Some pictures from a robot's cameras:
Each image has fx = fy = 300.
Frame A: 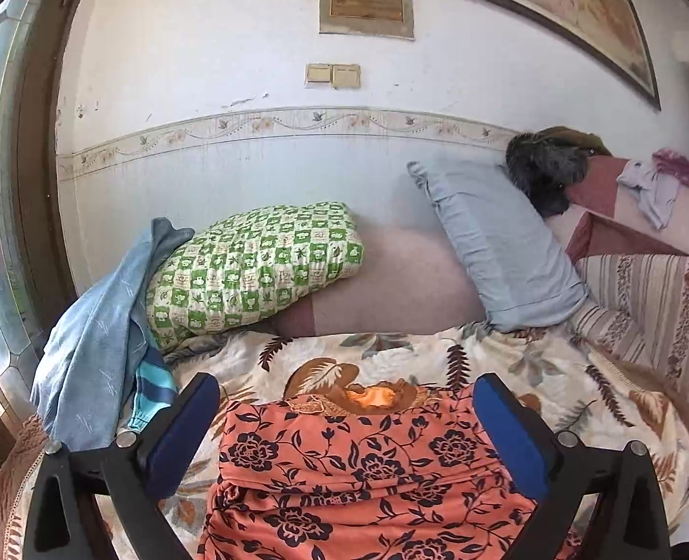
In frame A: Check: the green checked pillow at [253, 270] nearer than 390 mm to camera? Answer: nope
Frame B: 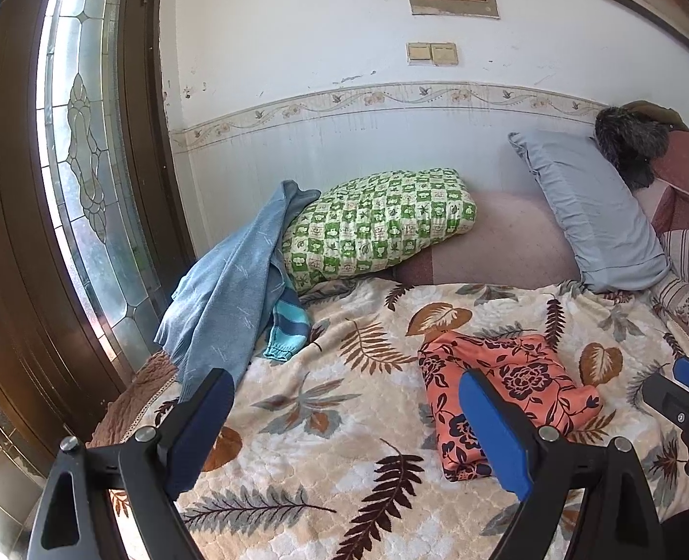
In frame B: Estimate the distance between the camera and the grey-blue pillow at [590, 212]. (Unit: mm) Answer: Roughly 585 mm from the viewpoint.
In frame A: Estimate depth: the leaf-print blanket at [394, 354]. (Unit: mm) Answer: Looks like 628 mm.
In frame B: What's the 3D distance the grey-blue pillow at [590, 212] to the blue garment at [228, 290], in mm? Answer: Close to 934 mm.
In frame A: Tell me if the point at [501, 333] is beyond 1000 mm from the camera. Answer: nope
